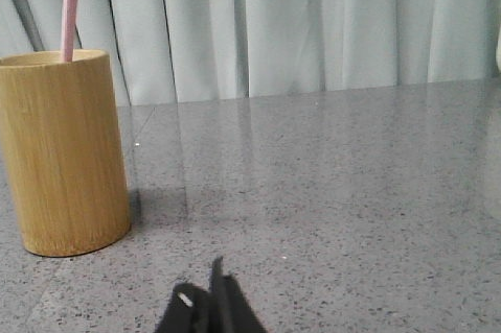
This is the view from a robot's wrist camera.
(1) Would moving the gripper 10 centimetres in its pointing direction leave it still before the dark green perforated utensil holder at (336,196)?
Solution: This photo doesn't show any dark green perforated utensil holder.
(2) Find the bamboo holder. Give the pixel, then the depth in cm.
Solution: (62,152), 33 centimetres
